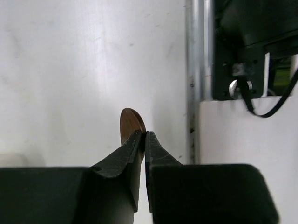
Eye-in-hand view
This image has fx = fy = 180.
Input: distance camera the point at [267, 75]
Give it in cm.
Output: ~25.4 cm
Input: Tell me the distance between the camera and the copper metal spoon located at [130, 125]. Give it in cm.
Output: ~15.4 cm
Input: How far is the point at [247, 90] from me, looking through this camera in cm?
Output: ~24.0 cm
Input: Guess how far the point at [136, 62] is from the lens. Give it in cm.
Output: ~24.8 cm
